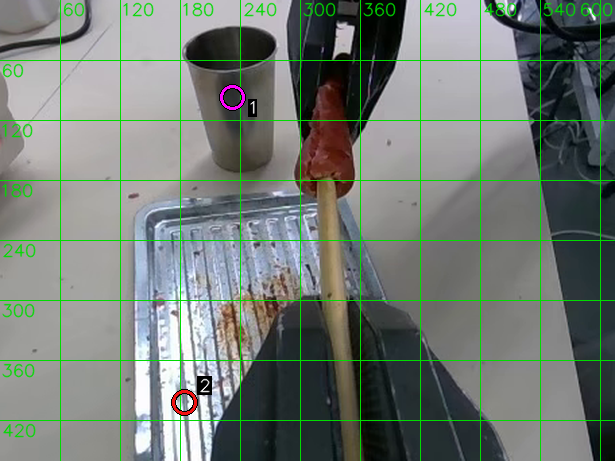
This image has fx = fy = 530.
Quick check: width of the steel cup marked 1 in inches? 2.0 inches
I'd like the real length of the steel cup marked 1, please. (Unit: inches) 3.8 inches
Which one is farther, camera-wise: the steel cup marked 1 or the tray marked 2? the steel cup
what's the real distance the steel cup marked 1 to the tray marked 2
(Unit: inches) 7.7 inches
